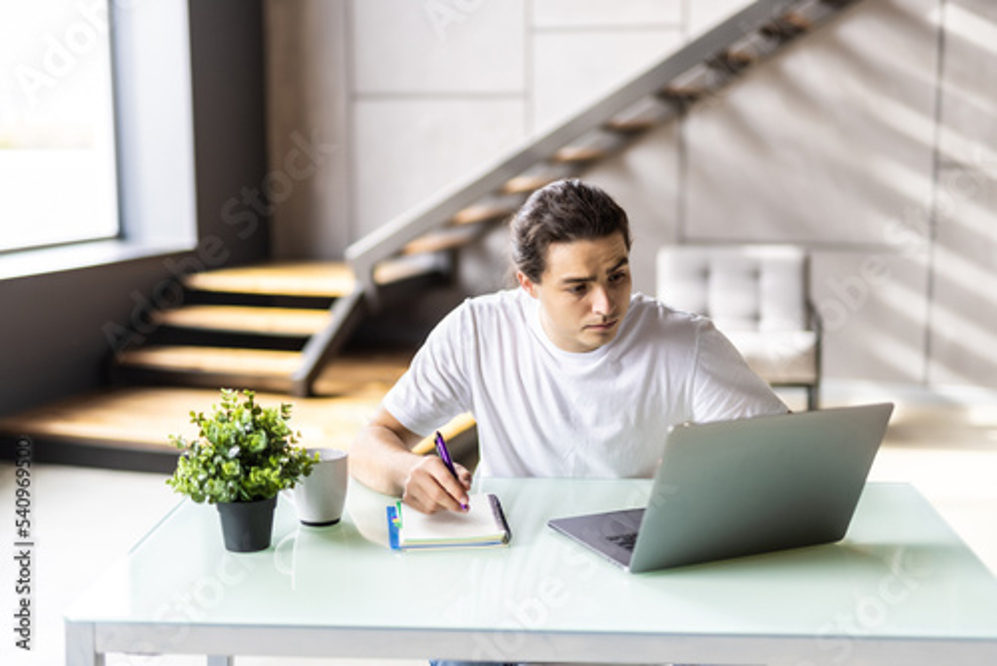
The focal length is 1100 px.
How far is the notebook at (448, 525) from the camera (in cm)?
162.4
